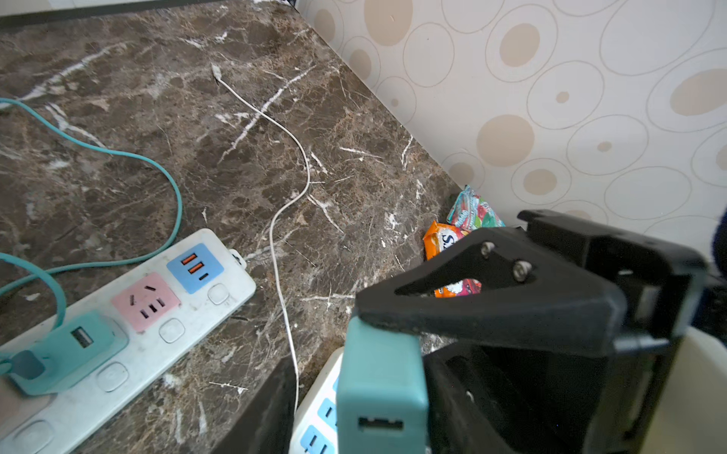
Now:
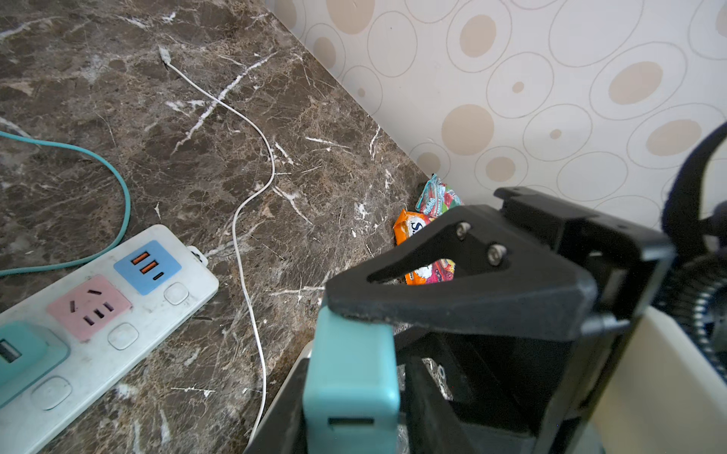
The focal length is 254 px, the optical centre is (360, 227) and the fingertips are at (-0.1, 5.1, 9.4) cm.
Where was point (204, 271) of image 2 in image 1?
[243, 274]
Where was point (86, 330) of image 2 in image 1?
[142, 322]
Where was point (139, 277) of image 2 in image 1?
[187, 277]
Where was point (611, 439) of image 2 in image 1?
out of view
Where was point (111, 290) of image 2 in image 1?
[163, 287]
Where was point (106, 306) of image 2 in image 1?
[159, 302]
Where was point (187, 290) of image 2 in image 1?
[228, 291]
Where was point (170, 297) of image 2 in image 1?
[213, 297]
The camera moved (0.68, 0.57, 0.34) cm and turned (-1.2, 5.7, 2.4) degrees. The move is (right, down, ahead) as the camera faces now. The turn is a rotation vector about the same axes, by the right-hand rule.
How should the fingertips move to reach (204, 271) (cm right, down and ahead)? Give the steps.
In image 1: (243, 274)
Lens distortion: small
Without the rotation = (243, 274) rotated by (1.2, -5.7, -2.4) degrees = (213, 276)
Parallax in x = 213 - 204 = 9 px, too small to triangulate
Depth ≈ 23.7 cm
Right of the camera ≈ -14.5 cm
Down from the camera ≈ 3.9 cm
From the fingertips = (right, down, depth) - fingertips = (-14.5, 3.9, 23.7) - (-0.1, 5.1, 9.4) = (-14.4, -1.2, 14.3) cm
Between the fingers? no
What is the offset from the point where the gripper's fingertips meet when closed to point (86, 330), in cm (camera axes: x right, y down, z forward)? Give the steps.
In image 1: (142, 322)
Lens distortion: small
Without the rotation = (142, 322) rotated by (1.2, -5.7, -2.4) degrees = (101, 335)
Parallax in x = 101 - 86 = 15 px
Pixels from centre = 101 - 360 = -259 px
Depth = (focal length * move right - pixels from centre * move ahead) / parallax = (254 * 0.68 - (-259) * 0.34) / 15 = (172.72 - (-88.06)) / 15 = 260.78 / 15 = 17.4 cm
Right of the camera ≈ -18.8 cm
Down from the camera ≈ 6.6 cm
From the fingertips = (right, down, depth) - fingertips = (-18.8, 6.6, 17.4) - (-0.1, 5.1, 9.4) = (-18.7, 1.5, 8.0) cm
Between the fingers? no
